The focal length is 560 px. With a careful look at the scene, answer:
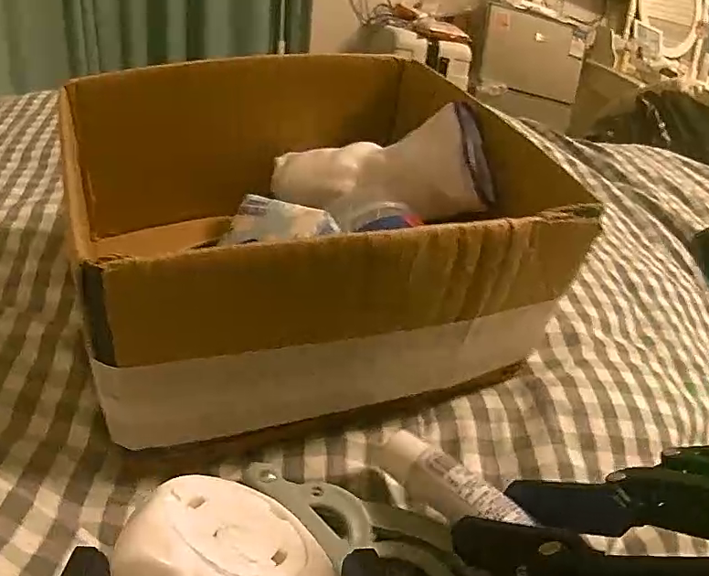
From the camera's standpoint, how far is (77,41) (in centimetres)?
178.6

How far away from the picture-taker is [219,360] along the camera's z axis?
17.8 centimetres

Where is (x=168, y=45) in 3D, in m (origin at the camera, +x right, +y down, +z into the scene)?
(-0.637, -0.958, 1.934)

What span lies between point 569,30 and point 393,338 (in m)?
1.948

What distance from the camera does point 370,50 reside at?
1.938 metres

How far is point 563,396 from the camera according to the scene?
269 mm

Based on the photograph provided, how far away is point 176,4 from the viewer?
1.852 metres

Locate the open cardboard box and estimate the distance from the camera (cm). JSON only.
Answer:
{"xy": [319, 306], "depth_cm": 18.2}

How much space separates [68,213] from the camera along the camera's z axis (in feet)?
0.539

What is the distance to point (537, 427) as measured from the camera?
0.822 feet

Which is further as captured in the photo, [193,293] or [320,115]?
[320,115]

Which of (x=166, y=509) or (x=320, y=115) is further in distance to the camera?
(x=320, y=115)

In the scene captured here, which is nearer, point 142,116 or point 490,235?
point 490,235

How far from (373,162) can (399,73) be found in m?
0.090

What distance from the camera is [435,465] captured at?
0.206 m

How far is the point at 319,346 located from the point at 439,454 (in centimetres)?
6.6

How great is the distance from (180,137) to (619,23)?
2332 millimetres

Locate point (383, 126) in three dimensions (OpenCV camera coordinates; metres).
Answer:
(0.023, -0.107, 0.365)
